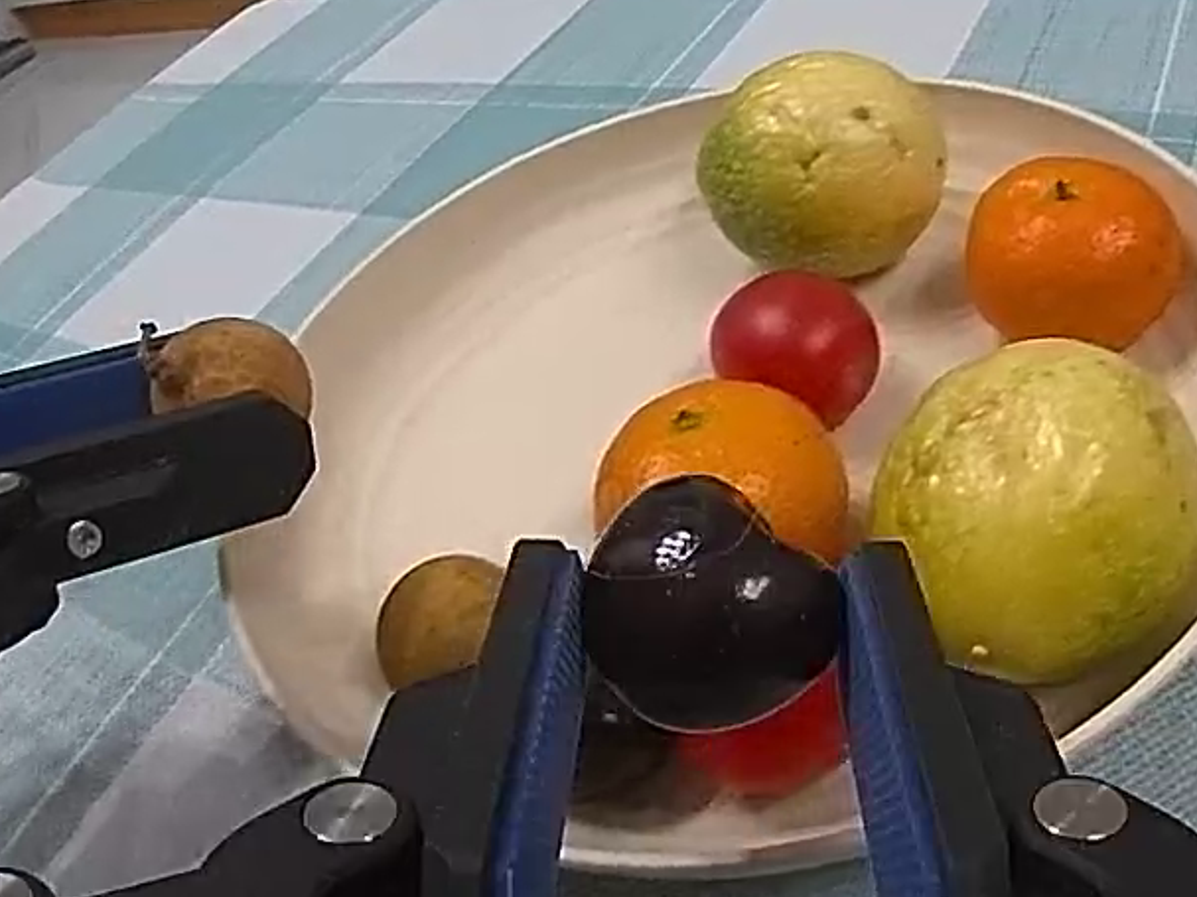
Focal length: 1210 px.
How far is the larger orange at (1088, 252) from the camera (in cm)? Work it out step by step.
Real size ≈ 4.2 cm
Opposite edges: (968, 241), (1192, 262)
Size in the image = sqrt((1192 - 968)^2 + (262 - 241)^2) = 225 px
Distance from the camera = focal length * real size / size in the image = 1210 * 4.2 / 225 = 22.6 cm
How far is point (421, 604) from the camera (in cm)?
17.8
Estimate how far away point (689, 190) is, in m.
0.292
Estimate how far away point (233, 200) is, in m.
0.373
